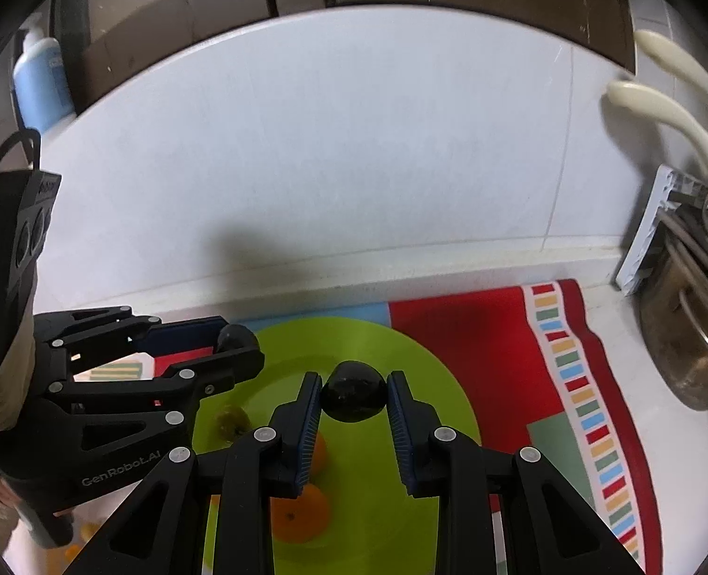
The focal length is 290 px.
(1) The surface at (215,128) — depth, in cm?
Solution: Roughly 15.1 centimetres
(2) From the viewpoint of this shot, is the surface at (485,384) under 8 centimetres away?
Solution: No
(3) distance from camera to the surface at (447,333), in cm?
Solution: Roughly 22.0 centimetres
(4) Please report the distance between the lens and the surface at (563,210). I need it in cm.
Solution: Roughly 20.4 centimetres
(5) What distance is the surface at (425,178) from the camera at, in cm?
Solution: Roughly 18.8 centimetres
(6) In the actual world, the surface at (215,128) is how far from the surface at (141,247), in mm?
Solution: Roughly 128 millimetres
